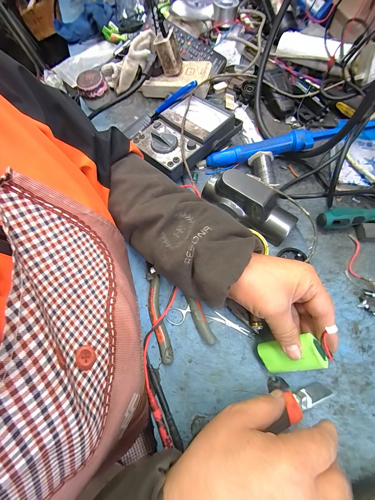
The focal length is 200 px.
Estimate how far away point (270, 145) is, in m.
0.343
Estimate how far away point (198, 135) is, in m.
0.360
